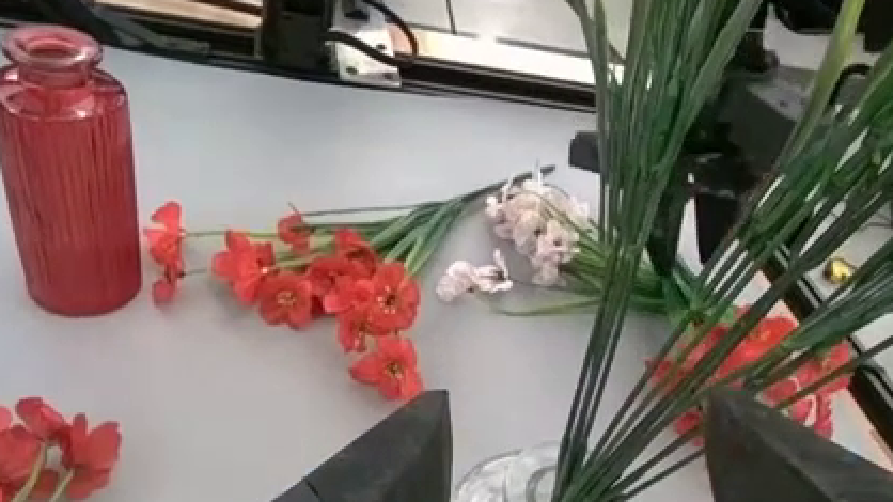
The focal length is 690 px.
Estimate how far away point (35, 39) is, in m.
0.28
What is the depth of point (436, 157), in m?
0.55
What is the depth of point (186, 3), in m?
0.60
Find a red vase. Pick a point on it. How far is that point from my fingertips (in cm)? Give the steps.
Where the fingertips would meet: at (579, 422), depth ~ 10.9 cm
Red vase: at (58, 99), depth ~ 28.4 cm
Forward = object depth - fingertip depth = 28.4 - 10.9 = 17.5 cm
Right of the fingertips ~ -19.8 cm
Down from the fingertips ~ -10.3 cm
Straight-line distance = sqrt(forward**2 + right**2 + down**2) = sqrt(17.5**2 + (-19.8)**2 + (-10.3)**2) = 28.4 cm
